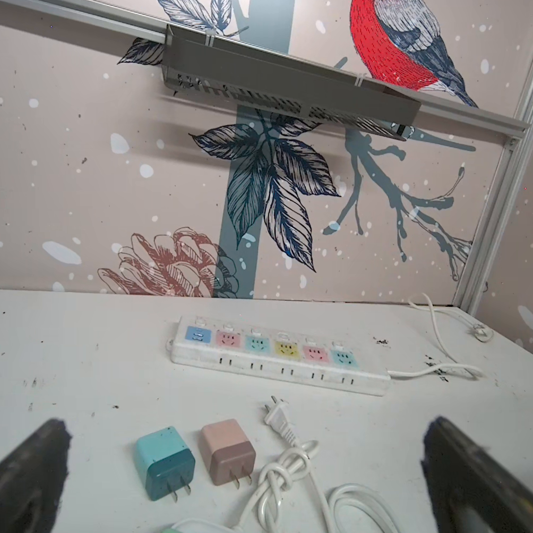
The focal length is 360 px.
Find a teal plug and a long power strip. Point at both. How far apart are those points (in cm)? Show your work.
Teal plug: pixel (163, 458), depth ≈ 31.2 cm
Long power strip: pixel (212, 343), depth ≈ 48.6 cm
Difference in the image plane ≈ 5.1 cm
Depth difference = 48.6 - 31.2 = 17.4 cm
Straight-line distance = √(difference in the image plane² + depth difference²) = √(5.1² + 17.4²) = 18.1 cm
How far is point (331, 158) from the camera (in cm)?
73.7
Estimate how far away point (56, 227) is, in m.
0.614
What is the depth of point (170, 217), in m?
0.670
